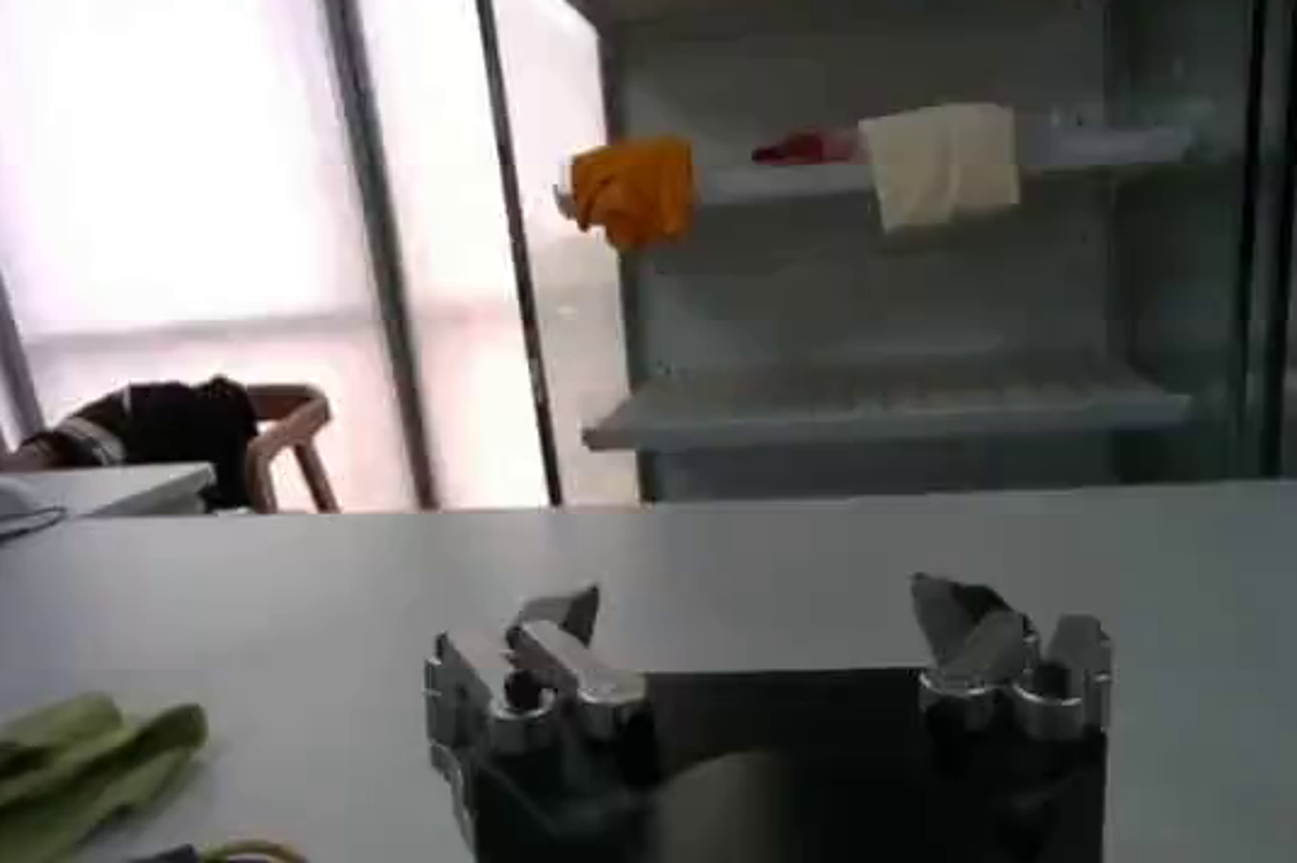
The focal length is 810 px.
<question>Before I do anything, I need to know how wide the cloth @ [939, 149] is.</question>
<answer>18.8 cm</answer>
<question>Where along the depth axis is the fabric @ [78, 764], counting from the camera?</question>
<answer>35.1 cm</answer>
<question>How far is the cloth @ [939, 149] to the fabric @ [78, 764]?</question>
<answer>106.7 cm</answer>
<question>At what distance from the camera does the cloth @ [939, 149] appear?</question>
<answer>108.7 cm</answer>
